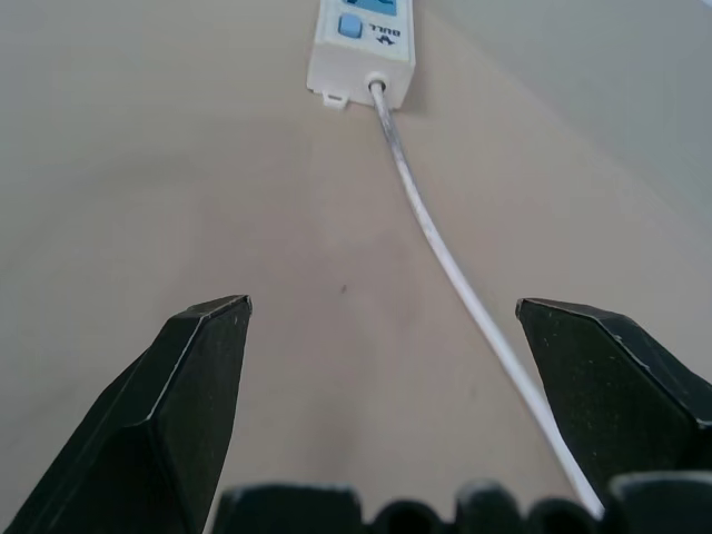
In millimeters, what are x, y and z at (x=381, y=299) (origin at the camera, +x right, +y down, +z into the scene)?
(14, 15, 196)

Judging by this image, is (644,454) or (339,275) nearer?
(644,454)

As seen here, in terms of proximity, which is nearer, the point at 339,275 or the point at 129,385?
the point at 129,385

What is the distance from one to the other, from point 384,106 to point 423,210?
0.072m

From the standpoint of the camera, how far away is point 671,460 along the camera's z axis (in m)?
0.060

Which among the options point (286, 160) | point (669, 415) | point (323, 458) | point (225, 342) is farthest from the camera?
point (286, 160)

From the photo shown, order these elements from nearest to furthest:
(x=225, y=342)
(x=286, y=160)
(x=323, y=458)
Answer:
(x=225, y=342) < (x=323, y=458) < (x=286, y=160)

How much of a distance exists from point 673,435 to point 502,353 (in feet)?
0.449

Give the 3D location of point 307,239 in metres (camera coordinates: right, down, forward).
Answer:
(-0.020, -0.012, 0.204)

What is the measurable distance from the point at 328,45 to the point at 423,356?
174 millimetres

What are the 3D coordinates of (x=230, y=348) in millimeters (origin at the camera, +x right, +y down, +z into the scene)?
(-24, 17, 89)

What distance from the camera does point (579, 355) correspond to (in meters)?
0.079

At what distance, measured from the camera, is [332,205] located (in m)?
0.217

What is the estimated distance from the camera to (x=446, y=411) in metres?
0.174

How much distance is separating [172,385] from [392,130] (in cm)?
21.5

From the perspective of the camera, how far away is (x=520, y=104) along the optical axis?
0.306 metres

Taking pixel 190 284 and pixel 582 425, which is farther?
pixel 190 284

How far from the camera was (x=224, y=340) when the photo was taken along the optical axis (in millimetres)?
85

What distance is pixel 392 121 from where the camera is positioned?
253 mm

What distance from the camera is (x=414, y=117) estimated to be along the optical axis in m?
0.266

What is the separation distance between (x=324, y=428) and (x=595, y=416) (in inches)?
3.89

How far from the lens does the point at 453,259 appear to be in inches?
8.47

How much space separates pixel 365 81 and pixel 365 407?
7.27 inches
